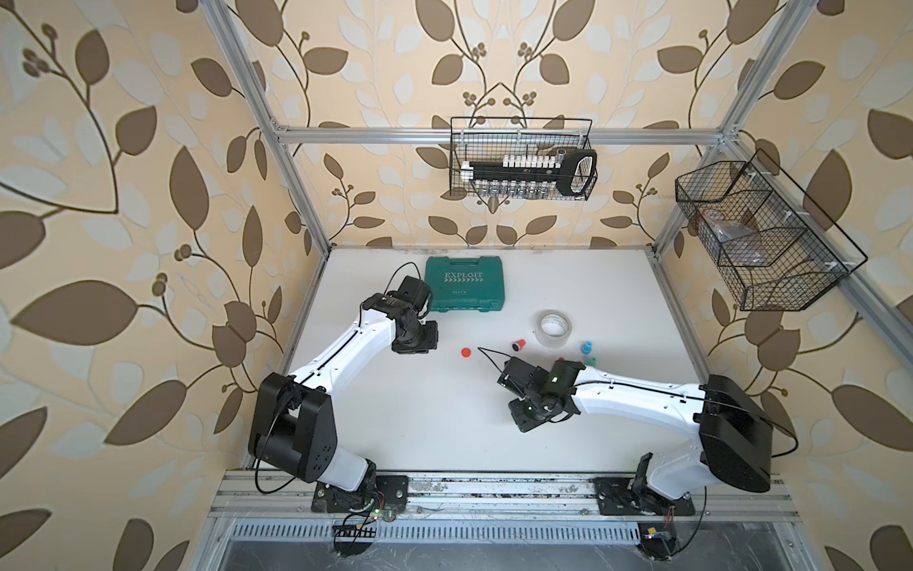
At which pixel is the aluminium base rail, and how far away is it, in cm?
(607, 505), 74.2 cm
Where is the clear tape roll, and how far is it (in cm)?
(554, 329), 101.6 cm
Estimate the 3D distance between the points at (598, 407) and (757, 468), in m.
0.193
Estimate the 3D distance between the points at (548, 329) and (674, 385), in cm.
53.3
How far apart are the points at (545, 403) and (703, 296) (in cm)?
71.8
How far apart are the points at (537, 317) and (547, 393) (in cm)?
46.1
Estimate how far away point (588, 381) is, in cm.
55.9
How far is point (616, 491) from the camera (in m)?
0.774
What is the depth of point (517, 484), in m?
0.778
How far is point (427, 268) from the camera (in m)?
1.118
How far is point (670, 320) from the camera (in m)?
1.044
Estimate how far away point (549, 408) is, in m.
0.581
